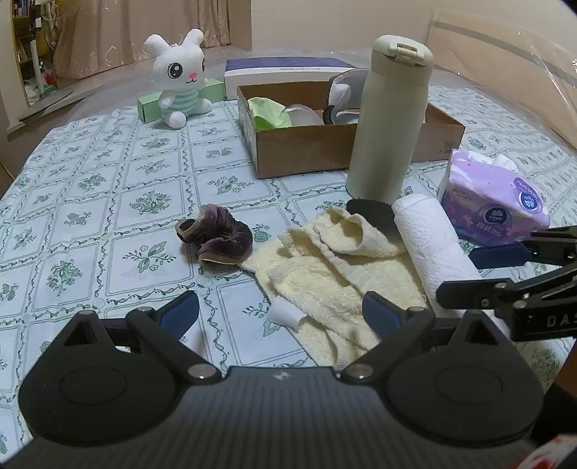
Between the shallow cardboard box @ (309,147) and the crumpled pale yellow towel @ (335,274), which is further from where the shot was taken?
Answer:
The shallow cardboard box
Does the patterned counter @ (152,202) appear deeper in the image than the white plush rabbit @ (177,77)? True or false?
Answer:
False
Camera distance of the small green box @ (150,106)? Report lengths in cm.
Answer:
Around 46.3 centimetres
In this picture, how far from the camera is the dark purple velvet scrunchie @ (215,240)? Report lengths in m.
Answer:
Around 0.209 metres
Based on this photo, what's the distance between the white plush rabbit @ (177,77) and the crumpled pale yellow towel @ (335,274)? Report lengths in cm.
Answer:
Around 41.7 centimetres
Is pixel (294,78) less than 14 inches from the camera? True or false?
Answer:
False
